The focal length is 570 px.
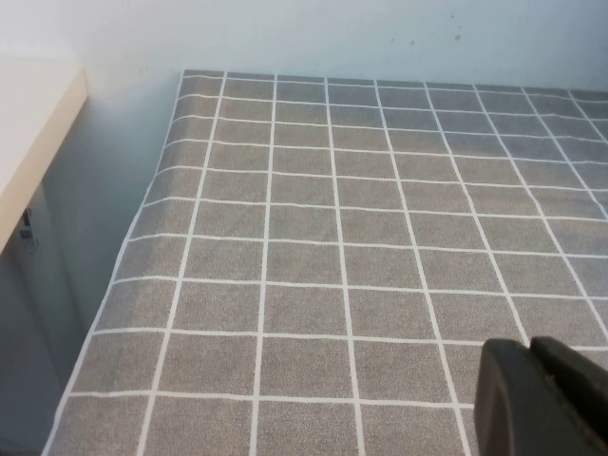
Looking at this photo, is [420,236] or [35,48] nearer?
[420,236]

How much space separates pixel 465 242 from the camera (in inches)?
15.53

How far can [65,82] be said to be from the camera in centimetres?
54.5

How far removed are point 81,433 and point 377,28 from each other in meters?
0.453

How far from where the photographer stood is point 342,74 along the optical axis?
591 mm

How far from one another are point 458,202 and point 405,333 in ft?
0.480

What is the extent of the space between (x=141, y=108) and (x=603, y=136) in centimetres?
45.5

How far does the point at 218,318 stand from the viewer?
0.325 metres

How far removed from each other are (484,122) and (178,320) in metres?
0.358

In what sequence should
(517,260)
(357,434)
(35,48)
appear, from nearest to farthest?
(357,434), (517,260), (35,48)

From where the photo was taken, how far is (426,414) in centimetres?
28.5

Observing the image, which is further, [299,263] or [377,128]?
[377,128]

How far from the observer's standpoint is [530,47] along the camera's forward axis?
1.894ft

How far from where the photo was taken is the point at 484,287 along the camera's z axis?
360 mm

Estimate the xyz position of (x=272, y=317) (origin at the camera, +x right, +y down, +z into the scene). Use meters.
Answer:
(-0.016, 0.047, 0.328)

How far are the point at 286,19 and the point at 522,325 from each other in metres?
0.368

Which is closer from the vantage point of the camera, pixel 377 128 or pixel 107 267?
pixel 377 128

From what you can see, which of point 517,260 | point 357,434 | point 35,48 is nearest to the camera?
point 357,434

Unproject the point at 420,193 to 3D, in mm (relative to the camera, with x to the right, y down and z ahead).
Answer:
(92, -33, 439)

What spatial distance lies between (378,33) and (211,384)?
40.6 cm

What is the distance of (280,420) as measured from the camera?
27.7 centimetres

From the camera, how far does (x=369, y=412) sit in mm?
283

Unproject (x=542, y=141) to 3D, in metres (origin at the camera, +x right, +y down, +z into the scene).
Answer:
(0.216, -0.085, 0.515)
